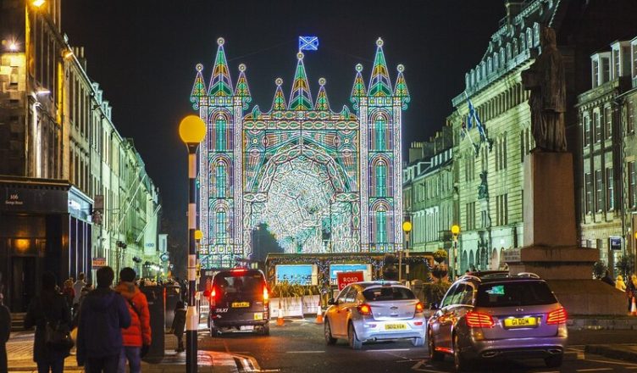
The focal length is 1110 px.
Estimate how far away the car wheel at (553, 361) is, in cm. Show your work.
Edge pixels: (544, 360), (563, 360)
True span ~ 30.8 cm
Span in pixels = 563 - 544 = 19 px
Distance from the camera = focal length * true span / span in pixels = 1110 * 30.8 / 19 = 1799.4 cm
